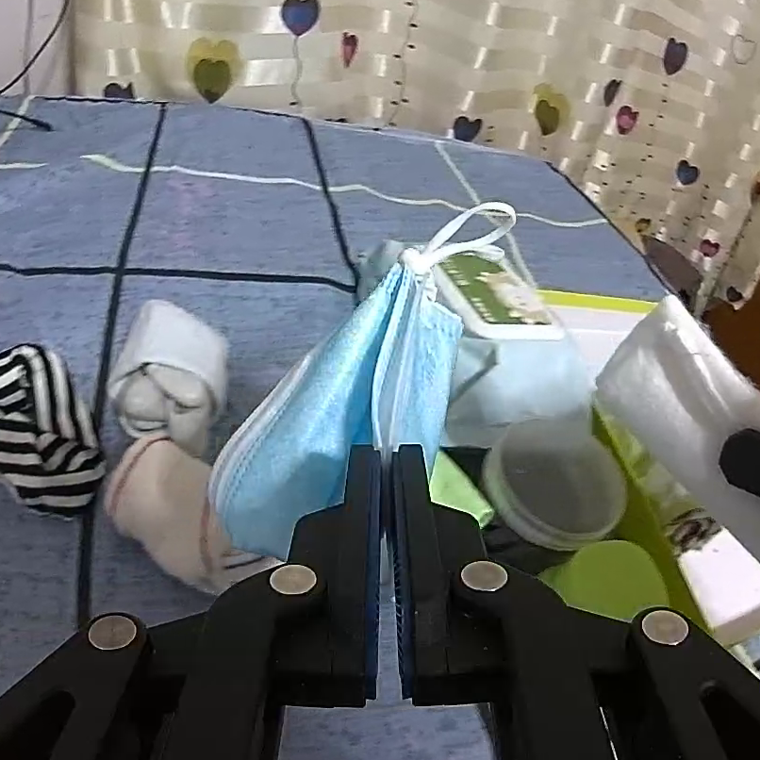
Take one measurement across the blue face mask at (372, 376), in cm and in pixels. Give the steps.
Physical size ≈ 3.8 cm
Edges: (330, 336), (440, 439)
Apparent size = √((440 - 330)² + (439 - 336)²) = 151 px
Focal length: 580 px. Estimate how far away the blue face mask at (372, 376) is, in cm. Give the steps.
Depth = focal length · physical size / apparent size = 580 · 3.8 / 151 = 14.6 cm
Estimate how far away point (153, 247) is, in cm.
38.6
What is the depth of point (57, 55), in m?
0.56
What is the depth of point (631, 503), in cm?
29.4
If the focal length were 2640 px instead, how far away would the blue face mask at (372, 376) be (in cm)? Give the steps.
Depth = focal length · physical size / apparent size = 2640 · 3.8 / 151 = 66.4 cm
